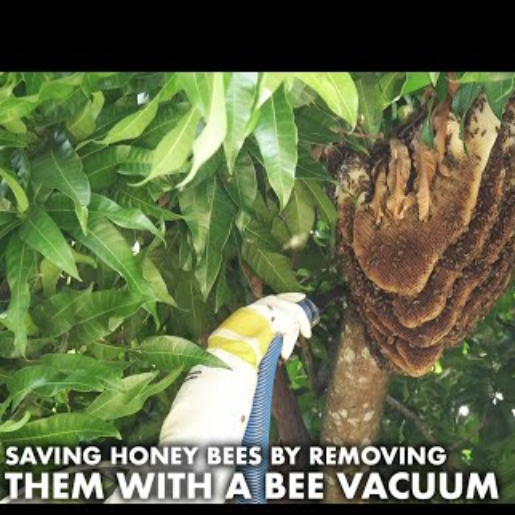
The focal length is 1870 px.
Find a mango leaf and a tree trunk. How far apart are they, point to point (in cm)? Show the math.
Mango leaf: at (279, 144), depth ≈ 296.0 cm
Tree trunk: at (352, 399), depth ≈ 410.6 cm
Gap across the image ≈ 48.2 cm
Depth gap = 410.6 - 296.0 = 114.6 cm
Distance = sqrt(gap across the image^2 + depth gap^2) = sqrt(48.2^2 + 114.6^2) = 124.3 cm
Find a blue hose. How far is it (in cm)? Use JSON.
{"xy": [266, 413], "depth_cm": 364.0}
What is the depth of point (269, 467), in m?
3.490
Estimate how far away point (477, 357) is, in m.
4.494
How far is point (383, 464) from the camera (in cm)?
347.4
